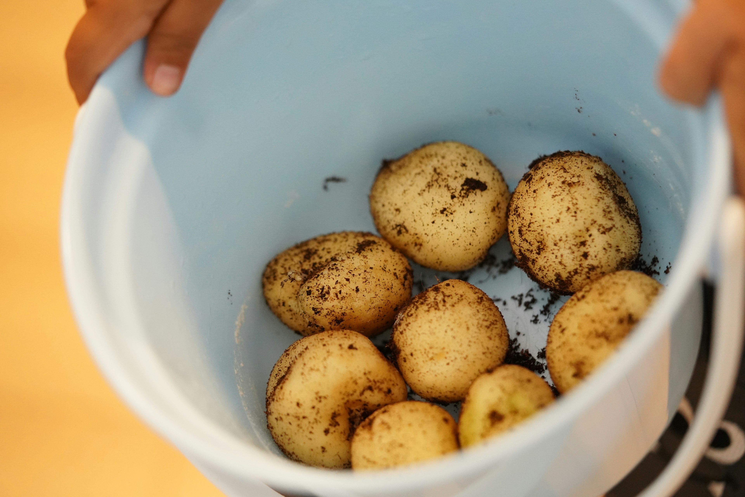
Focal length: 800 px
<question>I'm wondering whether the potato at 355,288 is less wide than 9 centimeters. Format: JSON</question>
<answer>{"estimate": true}</answer>
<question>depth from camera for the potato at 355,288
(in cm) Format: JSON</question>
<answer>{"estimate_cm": 31.4}</answer>
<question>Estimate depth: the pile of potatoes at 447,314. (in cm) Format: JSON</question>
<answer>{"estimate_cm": 29.4}</answer>
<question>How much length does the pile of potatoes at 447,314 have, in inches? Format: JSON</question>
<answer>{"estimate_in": 6.2}</answer>
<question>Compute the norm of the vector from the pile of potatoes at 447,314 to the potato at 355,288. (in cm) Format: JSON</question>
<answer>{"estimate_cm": 4.1}</answer>
